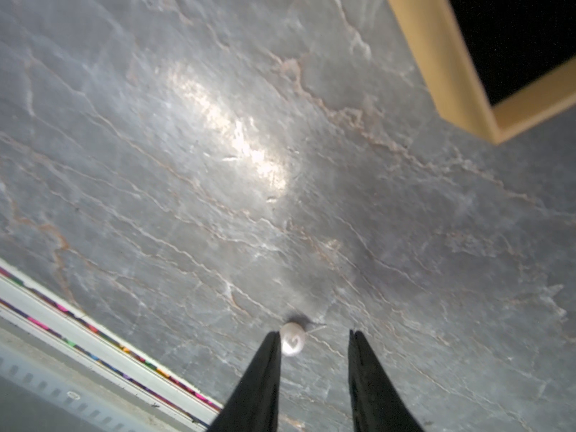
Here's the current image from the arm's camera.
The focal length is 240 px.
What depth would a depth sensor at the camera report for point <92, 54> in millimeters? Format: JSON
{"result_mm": 84}
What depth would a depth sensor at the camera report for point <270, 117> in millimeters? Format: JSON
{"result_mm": 81}
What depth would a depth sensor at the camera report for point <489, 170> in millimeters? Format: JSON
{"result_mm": 73}
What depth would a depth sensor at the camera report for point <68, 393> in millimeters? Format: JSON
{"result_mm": 207}
